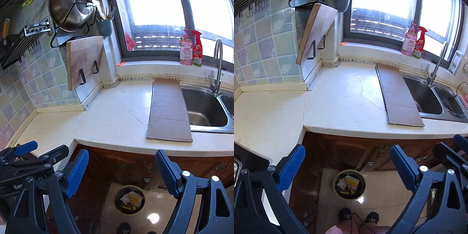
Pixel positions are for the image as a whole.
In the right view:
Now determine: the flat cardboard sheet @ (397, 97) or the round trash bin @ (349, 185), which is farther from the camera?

the round trash bin

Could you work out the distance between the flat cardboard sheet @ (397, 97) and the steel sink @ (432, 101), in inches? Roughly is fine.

16 inches

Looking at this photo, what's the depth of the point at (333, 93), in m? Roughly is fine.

0.48 metres

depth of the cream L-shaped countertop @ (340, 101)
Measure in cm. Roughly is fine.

45 centimetres

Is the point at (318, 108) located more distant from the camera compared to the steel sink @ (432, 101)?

nope

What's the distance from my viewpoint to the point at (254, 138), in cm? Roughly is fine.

30 centimetres

